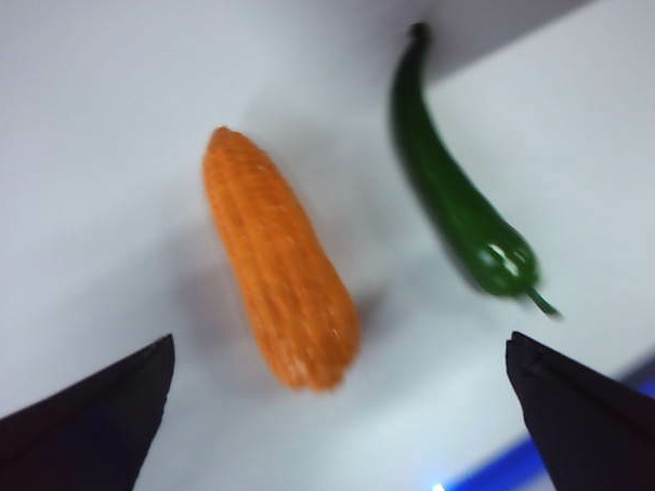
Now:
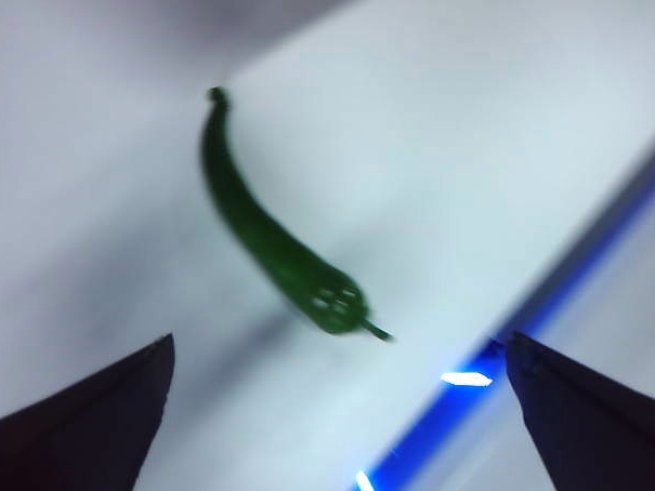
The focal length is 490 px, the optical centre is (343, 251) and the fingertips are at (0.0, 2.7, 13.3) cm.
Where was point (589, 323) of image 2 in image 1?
out of view
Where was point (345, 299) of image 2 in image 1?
[515, 262]
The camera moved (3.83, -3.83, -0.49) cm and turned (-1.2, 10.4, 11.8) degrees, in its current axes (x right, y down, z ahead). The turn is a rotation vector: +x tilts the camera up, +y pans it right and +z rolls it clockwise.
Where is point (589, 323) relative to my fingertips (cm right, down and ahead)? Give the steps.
Same point in image 1: out of view, so can't triangulate
Estimated depth ≈ 31.4 cm
Right of the camera = (x - centre x) × depth / focal length = (589 - 343) × 31.4 / 490 = 15.8 cm
Down from the camera = (y - centre y) × depth / focal length = (323 - 251) × 31.4 / 490 = 4.6 cm
From the fingertips = (right, down, depth) - fingertips = (15.8, 4.6, 31.4) - (0.0, 2.7, 13.3) = (15.8, 1.9, 18.1) cm
Between the fingers? no
